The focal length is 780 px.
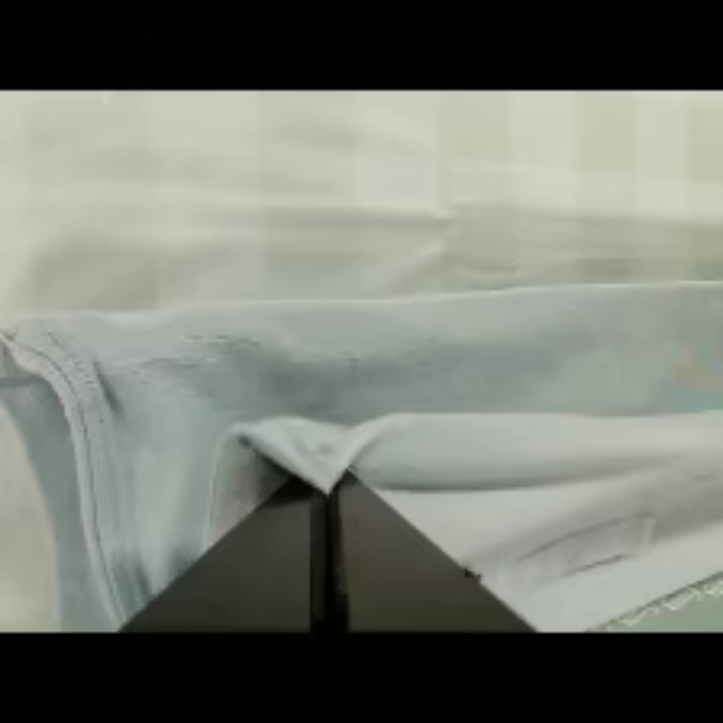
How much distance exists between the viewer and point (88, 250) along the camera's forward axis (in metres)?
0.24

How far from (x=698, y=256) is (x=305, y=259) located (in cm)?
22.1

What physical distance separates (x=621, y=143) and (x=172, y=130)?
8.39 inches

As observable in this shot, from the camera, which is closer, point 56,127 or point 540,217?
point 56,127

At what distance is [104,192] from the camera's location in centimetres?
24.4

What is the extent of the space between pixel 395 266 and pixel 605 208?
0.12 metres

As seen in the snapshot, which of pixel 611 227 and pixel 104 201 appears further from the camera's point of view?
pixel 611 227

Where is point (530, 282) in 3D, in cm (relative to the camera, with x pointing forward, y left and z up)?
(33.3, -8.3, 3.9)

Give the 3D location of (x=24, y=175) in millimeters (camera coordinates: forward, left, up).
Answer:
(233, 94, 60)

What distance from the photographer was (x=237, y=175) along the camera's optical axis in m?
0.27

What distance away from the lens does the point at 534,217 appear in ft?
1.09

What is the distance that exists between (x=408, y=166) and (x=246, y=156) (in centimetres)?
6.7

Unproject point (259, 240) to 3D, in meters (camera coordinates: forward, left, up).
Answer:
(0.270, 0.027, 0.047)

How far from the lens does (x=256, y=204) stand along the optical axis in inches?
10.61

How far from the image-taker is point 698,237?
1.266 feet

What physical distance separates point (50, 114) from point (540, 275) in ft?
0.67

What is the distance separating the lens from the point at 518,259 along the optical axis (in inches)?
12.93

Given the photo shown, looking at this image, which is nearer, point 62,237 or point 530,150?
point 62,237

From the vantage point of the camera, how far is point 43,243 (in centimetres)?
23.6

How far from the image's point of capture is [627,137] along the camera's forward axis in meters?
0.36

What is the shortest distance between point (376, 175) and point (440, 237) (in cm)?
3.7
